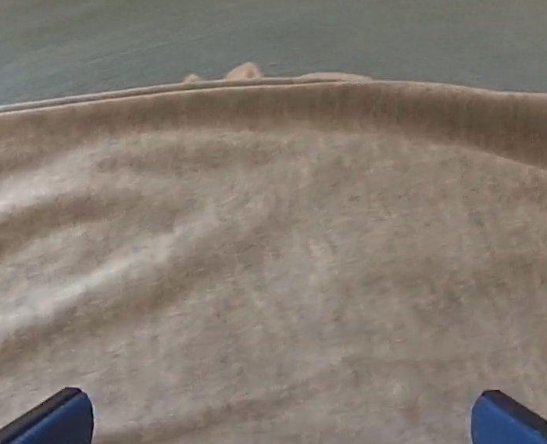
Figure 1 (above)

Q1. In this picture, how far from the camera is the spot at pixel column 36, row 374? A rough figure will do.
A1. The spot at pixel column 36, row 374 lies at roughly 0.22 m from the camera.

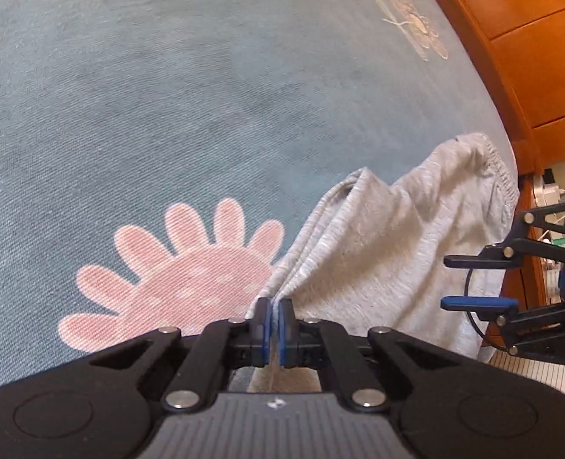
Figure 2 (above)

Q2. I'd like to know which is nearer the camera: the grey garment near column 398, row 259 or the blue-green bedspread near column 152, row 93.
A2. Of the two, the grey garment near column 398, row 259 and the blue-green bedspread near column 152, row 93, the one nearest the camera is the blue-green bedspread.

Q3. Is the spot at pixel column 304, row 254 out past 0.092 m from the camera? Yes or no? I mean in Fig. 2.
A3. yes

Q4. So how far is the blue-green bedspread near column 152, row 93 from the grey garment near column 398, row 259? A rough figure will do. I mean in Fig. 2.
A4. The blue-green bedspread near column 152, row 93 and the grey garment near column 398, row 259 sit about 0.20 m from each other.

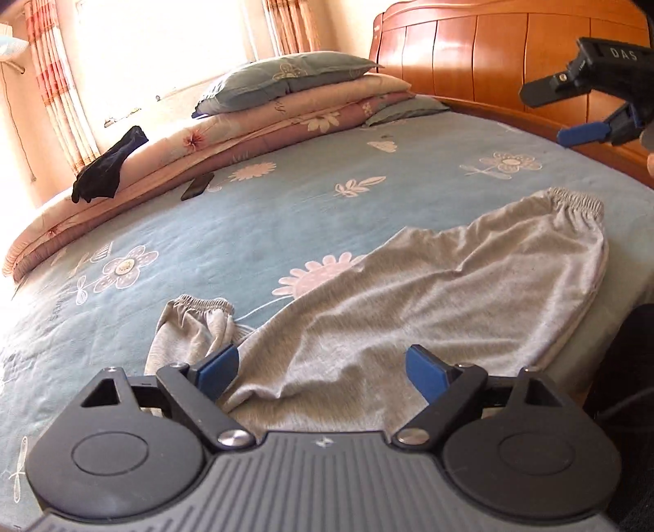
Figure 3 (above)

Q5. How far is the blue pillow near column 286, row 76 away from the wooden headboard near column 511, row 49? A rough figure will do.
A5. The Euclidean distance from the blue pillow near column 286, row 76 to the wooden headboard near column 511, row 49 measures 0.83 m.

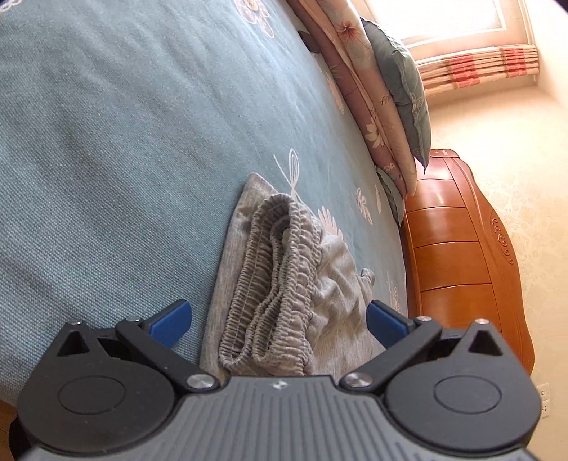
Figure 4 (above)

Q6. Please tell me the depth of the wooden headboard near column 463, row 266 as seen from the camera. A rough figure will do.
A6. Seen from the camera, the wooden headboard near column 463, row 266 lies at a depth of 1.12 m.

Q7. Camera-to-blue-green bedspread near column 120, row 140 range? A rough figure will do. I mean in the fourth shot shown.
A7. As far as I can tell, the blue-green bedspread near column 120, row 140 is 0.13 m from the camera.

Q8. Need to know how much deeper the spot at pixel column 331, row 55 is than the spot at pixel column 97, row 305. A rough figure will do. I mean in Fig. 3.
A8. The front-to-back separation from the spot at pixel column 97, row 305 back to the spot at pixel column 331, row 55 is 0.50 m.

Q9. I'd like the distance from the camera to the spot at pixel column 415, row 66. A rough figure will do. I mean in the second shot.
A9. The spot at pixel column 415, row 66 has a depth from the camera of 0.36 m.

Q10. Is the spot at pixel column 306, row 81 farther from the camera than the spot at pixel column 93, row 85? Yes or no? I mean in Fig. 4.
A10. yes

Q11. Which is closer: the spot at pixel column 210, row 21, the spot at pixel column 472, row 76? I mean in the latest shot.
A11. Checking the spot at pixel column 210, row 21 against the spot at pixel column 472, row 76, the one with less depth is the spot at pixel column 210, row 21.

